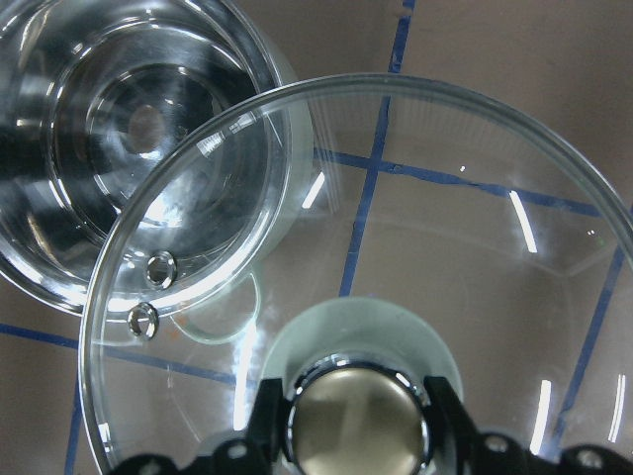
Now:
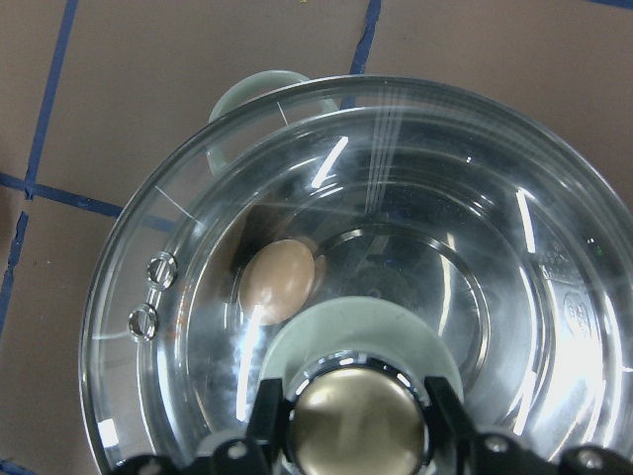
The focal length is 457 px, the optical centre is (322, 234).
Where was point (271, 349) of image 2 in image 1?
moved
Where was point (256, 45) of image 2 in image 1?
out of view
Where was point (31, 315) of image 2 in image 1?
out of view
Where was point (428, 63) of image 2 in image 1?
out of view
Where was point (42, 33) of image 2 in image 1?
out of view
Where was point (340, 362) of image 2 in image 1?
moved
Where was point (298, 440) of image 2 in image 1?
moved
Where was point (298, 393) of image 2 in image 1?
moved
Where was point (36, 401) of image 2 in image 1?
out of view
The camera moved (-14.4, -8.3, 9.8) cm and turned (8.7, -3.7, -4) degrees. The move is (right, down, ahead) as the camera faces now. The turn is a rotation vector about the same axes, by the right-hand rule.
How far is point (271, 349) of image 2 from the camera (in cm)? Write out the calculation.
Same point in image 1: it moved, so can't triangulate
Depth ~ 16.9 cm
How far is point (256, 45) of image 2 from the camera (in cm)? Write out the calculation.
Same point in image 1: out of view, so can't triangulate
Depth ~ 34.9 cm
